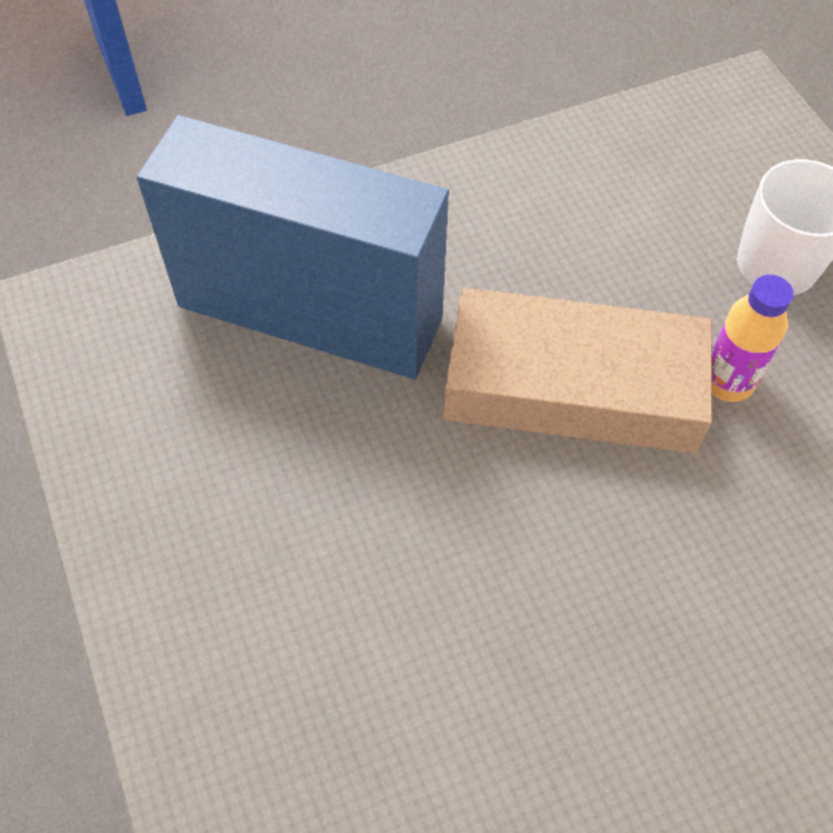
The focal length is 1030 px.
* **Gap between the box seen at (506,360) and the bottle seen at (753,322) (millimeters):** 4
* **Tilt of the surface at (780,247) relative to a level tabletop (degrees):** 88
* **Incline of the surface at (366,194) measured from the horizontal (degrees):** 0
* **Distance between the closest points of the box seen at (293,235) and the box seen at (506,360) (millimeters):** 15
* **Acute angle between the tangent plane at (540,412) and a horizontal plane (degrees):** 90
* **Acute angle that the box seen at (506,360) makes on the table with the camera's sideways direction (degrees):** 9
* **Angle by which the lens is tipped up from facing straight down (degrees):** 30
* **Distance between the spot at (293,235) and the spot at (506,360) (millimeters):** 193
